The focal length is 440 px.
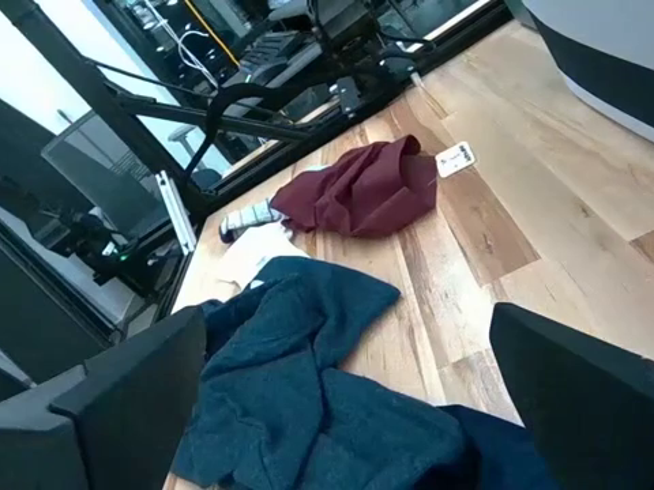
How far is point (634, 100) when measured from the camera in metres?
0.275

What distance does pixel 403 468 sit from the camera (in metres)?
0.209

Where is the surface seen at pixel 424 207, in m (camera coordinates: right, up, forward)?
(0.085, 0.033, 0.396)

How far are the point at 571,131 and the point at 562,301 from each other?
17.8cm

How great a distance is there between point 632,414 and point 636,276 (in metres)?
0.213

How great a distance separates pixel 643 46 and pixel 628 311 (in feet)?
0.430

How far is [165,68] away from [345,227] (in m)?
3.268

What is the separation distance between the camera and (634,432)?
0.068 metres

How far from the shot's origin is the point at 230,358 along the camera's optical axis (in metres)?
0.318

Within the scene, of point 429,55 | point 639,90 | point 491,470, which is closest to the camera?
point 491,470

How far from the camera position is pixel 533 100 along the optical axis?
17.09 inches

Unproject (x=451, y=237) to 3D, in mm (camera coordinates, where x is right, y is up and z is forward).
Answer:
(98, 6, 355)

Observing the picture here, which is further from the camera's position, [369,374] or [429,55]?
[429,55]

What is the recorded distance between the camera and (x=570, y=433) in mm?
81

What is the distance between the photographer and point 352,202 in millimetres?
423

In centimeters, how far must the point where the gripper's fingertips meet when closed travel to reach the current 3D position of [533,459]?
14.7

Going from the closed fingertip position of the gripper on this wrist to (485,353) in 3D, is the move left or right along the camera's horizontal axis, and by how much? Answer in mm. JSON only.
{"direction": "right", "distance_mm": 85}

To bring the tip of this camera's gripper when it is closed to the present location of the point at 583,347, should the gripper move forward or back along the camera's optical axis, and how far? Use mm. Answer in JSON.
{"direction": "back", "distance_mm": 27}

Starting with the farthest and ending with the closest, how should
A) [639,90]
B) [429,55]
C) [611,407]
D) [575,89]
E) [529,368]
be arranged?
[429,55], [575,89], [639,90], [529,368], [611,407]

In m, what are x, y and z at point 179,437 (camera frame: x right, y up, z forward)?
(-0.031, -0.040, 0.090)

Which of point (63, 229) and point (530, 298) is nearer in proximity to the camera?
point (530, 298)

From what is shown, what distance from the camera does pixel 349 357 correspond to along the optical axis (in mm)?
321

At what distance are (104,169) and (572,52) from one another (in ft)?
7.890

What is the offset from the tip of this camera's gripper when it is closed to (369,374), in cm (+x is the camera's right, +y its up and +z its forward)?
(2.2, -6.8, 19.0)

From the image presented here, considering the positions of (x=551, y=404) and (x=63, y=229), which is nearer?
(x=551, y=404)

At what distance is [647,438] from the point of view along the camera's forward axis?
0.066 m

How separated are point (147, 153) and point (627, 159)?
62.8 centimetres
